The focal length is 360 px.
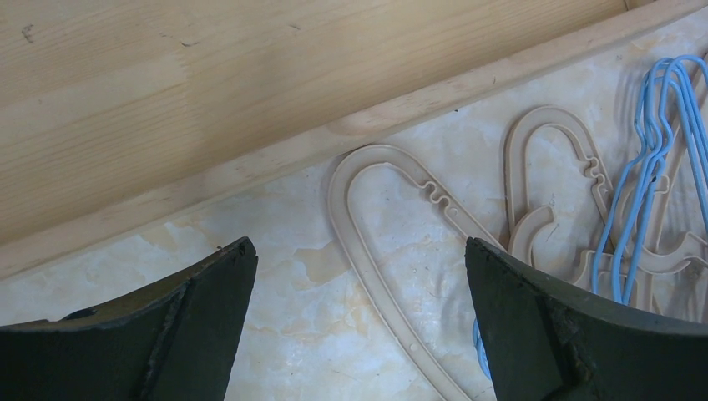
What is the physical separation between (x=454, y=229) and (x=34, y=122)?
28.8 cm

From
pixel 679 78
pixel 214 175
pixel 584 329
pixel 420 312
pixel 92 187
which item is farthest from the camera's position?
pixel 679 78

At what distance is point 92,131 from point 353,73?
0.573 feet

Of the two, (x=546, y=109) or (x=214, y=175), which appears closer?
(x=214, y=175)

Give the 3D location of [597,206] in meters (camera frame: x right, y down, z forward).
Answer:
(0.196, 0.005, 0.295)

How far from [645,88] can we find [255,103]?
0.319 m

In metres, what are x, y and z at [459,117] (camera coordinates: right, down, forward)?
(0.076, -0.063, 0.275)

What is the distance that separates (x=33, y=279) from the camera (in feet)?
0.747

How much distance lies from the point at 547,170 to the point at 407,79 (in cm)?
13.4

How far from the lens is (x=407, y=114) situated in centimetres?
21.5

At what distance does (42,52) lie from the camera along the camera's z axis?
0.728 feet

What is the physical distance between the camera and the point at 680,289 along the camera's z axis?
31.0 cm

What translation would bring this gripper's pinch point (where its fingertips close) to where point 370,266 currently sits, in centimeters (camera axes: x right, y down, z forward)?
(0.8, 2.9, 11.5)

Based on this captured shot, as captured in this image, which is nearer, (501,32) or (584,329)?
(584,329)

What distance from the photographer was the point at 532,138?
0.281 meters

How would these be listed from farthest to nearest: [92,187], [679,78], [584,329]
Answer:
[679,78], [92,187], [584,329]

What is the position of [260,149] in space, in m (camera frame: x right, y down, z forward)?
(-0.056, -0.028, 0.200)

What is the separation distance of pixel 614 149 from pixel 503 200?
10.9 centimetres

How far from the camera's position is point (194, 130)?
0.238 m

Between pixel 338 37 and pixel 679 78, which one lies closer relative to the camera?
pixel 338 37

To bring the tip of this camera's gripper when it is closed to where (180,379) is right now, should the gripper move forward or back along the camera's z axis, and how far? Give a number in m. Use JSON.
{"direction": "back", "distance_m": 0.062}

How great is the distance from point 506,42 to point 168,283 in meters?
0.281

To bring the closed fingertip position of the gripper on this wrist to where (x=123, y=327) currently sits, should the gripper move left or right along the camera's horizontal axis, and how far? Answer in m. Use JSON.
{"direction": "left", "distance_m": 0.044}

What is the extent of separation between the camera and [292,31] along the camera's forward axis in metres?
0.248

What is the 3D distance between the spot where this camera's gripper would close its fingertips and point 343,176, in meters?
0.117

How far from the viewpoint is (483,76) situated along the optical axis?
0.730 ft

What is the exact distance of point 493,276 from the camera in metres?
0.118
